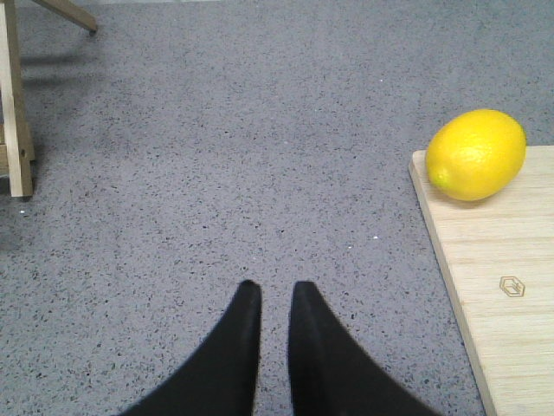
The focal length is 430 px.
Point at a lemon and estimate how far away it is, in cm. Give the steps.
Position in the image: (473, 156)
Edge pixels: (438, 188), (515, 120)
Size in the image = sqrt((515 - 438)^2 + (188 - 120)^2) = 103 px
True size ≈ 7.7 cm
Distance = focal length * true size / size in the image = 430 * 7.7 / 103 = 32.1 cm
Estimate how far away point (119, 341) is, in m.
0.306
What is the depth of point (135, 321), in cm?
31.5
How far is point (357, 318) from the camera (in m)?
0.313
